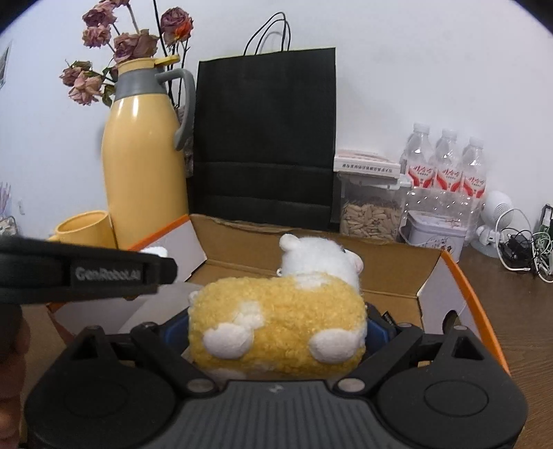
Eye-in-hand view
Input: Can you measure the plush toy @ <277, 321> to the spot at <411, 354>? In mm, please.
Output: 51 mm
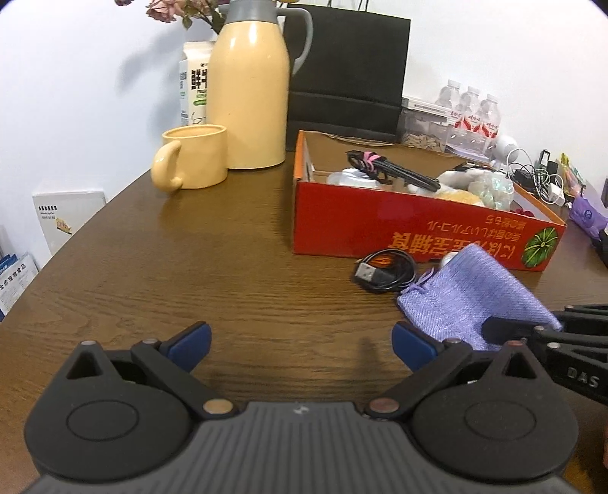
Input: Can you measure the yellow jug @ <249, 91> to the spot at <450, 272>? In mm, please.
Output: 367 mm
